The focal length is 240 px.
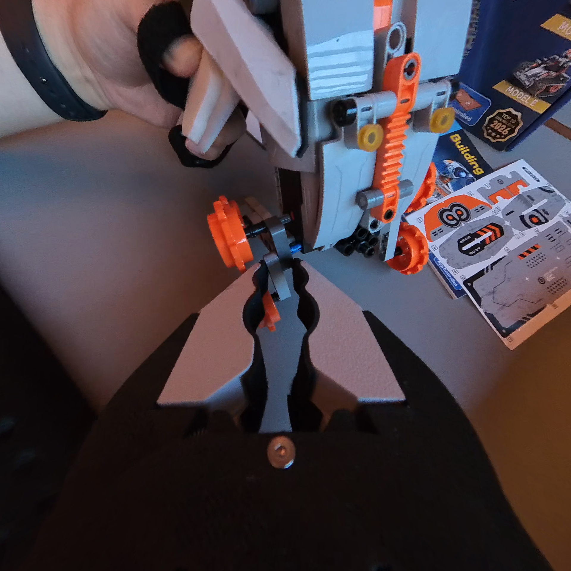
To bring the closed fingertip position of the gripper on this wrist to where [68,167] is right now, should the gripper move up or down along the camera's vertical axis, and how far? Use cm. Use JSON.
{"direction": "up", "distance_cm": 9.1}

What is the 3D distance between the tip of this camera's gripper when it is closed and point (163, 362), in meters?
0.094

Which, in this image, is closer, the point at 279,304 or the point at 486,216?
the point at 279,304

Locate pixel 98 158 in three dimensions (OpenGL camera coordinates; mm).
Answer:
(-170, 115, -217)

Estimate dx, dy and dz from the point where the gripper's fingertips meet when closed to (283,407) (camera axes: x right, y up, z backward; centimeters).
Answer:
(0.0, -9.4, -0.6)

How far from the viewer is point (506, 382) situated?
0.173 meters

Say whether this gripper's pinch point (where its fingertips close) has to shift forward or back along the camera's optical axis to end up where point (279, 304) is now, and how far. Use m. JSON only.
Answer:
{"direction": "forward", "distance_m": 0.030}

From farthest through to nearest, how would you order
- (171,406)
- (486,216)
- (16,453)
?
(486,216) > (16,453) > (171,406)

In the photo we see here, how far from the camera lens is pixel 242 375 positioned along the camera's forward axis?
0.070m

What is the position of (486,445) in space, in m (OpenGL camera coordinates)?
(0.133, -0.106, -0.159)

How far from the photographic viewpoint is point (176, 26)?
0.325ft

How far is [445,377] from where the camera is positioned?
172mm

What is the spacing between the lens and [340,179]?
97mm

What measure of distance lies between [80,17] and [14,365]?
19.6cm

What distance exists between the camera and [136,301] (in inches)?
6.94

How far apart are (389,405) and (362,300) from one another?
131 millimetres

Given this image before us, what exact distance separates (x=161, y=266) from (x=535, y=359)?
0.293 meters

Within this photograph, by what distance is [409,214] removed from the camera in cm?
21.5

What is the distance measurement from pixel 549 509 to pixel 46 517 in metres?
0.282

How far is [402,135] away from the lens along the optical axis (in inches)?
3.56

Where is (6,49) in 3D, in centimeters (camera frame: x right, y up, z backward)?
(-17.1, 14.5, -14.7)

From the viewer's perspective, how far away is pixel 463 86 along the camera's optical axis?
0.239 meters

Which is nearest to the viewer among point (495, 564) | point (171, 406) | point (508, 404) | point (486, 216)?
point (495, 564)

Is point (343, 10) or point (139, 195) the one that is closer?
point (343, 10)

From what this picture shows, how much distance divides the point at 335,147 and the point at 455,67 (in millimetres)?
55

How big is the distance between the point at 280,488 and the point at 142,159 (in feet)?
0.876

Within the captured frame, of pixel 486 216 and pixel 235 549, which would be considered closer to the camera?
pixel 235 549
